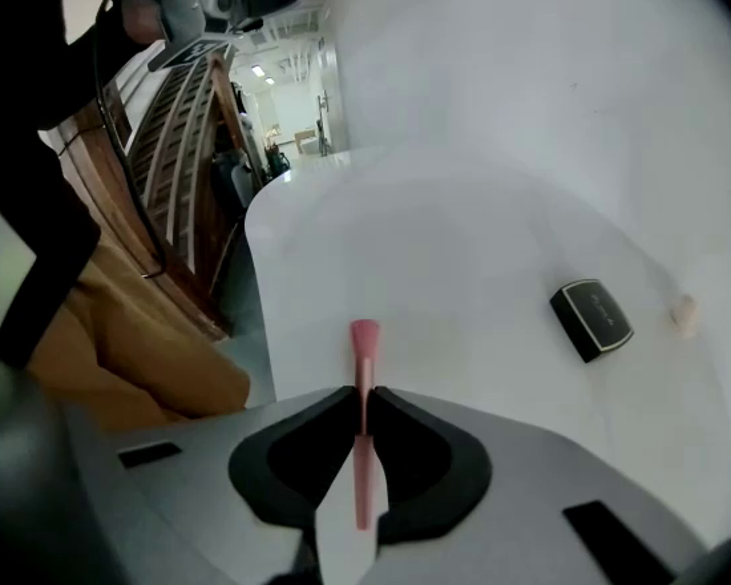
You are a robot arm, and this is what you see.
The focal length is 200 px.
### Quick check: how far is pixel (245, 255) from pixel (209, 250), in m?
Approximately 0.432 metres

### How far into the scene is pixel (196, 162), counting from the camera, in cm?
Approximately 112.7 centimetres

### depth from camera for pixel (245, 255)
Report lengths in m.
Approximately 1.666 metres

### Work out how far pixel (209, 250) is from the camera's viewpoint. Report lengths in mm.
Approximately 1237 millimetres

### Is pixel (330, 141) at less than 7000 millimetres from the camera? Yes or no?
Yes

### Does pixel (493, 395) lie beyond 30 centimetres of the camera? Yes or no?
No

